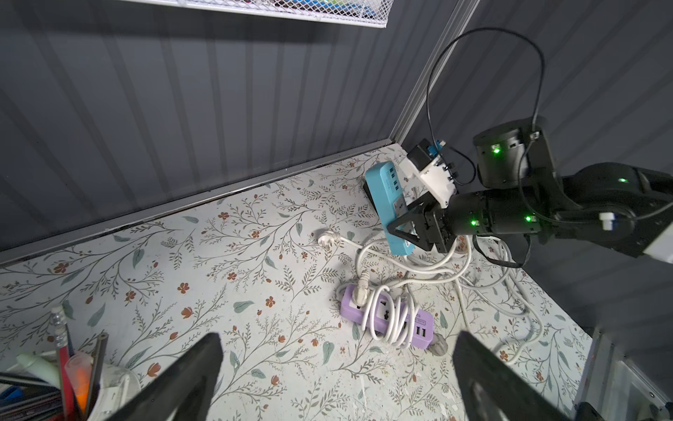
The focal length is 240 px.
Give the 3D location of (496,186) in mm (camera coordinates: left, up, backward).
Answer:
(-192, 27, -283)

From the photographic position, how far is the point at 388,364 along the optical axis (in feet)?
1.35

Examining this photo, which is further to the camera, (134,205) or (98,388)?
(134,205)

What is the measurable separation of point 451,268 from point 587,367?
33.7 cm

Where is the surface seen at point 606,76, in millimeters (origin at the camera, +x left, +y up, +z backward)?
(-519, 241, -451)

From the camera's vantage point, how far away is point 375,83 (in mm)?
608

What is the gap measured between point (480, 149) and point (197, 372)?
31.9 cm

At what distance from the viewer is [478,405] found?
7.8 centimetres

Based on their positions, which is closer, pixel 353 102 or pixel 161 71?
pixel 161 71

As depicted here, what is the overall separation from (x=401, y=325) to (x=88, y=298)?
47.8 cm

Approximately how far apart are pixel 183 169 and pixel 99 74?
0.610 feet

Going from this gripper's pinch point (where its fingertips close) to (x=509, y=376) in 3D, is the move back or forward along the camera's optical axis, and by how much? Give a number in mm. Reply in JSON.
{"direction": "back", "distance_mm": 29}

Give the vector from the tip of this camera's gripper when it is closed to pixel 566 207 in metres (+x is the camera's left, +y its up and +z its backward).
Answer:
(-0.243, 0.053, -0.153)

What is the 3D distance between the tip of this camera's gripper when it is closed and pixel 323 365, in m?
0.34

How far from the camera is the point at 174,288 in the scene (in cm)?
38.5

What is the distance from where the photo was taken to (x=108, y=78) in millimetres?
301

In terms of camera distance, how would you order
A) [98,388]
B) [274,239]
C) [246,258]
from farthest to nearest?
1. [274,239]
2. [246,258]
3. [98,388]

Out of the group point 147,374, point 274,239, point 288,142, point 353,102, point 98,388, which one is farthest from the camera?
point 353,102

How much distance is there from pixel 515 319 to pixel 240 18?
759mm

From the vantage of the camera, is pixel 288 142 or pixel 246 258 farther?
pixel 288 142

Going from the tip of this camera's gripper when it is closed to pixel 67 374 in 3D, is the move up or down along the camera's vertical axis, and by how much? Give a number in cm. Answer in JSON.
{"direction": "down", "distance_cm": 9.2}

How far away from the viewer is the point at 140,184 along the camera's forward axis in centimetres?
42.6

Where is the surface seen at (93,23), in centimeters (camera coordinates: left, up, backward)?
(27.0, 19.4, -26.2)

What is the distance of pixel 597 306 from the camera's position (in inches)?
22.45

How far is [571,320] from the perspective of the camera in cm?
57.8

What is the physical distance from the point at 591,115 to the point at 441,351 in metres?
0.54

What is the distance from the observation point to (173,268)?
0.40 metres
